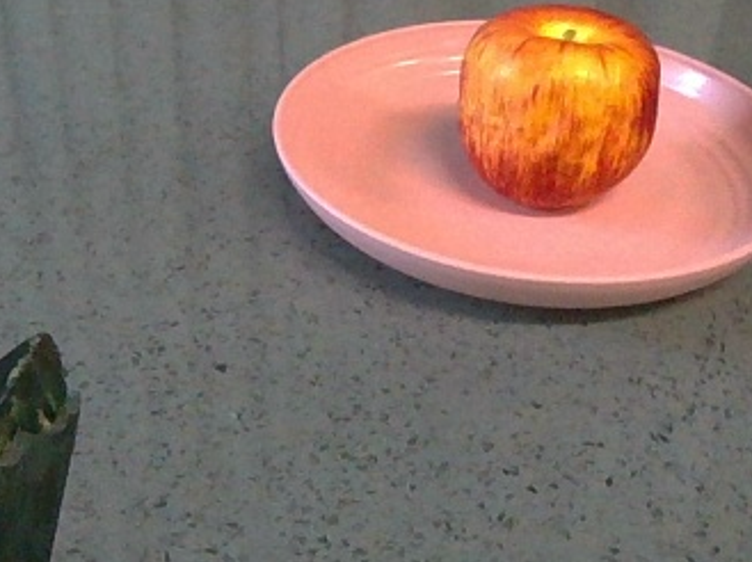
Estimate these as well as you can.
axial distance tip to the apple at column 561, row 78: 18.7 centimeters
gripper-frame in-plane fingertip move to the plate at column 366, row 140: 0.1 centimeters left, 11.0 centimeters down
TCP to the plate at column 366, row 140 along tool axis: 24.5 centimeters
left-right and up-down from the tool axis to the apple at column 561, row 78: 5.9 centimeters right, 5.5 centimeters down
